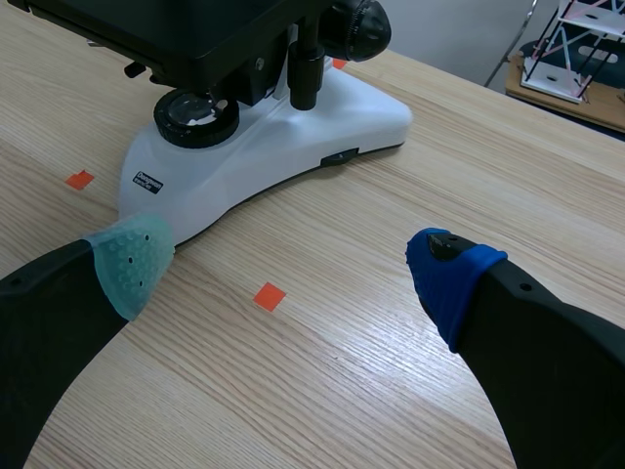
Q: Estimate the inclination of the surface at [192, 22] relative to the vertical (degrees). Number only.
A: 86
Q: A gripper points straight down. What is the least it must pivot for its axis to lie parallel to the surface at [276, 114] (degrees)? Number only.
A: 67
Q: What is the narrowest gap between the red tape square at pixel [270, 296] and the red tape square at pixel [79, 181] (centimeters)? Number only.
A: 19.6
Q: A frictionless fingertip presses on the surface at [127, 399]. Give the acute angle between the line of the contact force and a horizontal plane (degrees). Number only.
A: 90
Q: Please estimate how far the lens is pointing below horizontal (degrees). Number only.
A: 56
